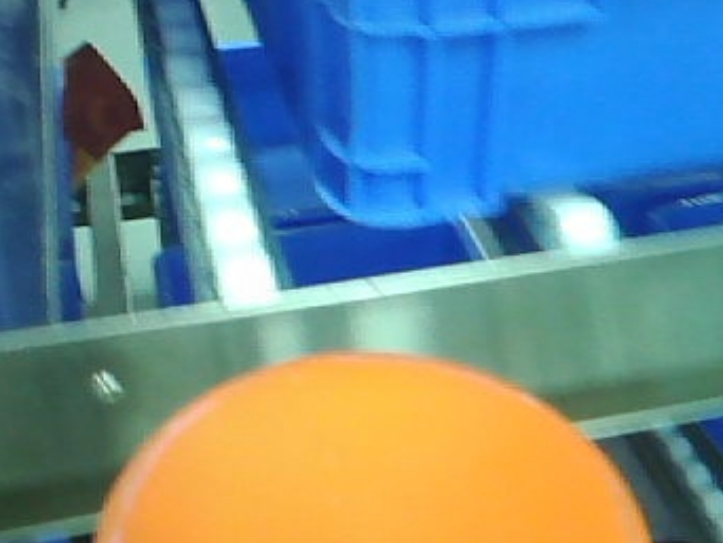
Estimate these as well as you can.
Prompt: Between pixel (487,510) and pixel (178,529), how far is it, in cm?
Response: 2.6 cm

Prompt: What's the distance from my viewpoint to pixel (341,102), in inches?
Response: 16.4 in

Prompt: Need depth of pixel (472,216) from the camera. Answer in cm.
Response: 46.0 cm

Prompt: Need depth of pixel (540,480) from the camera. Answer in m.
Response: 0.089 m

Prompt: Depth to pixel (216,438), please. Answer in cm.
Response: 9.1 cm

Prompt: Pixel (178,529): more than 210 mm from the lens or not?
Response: no

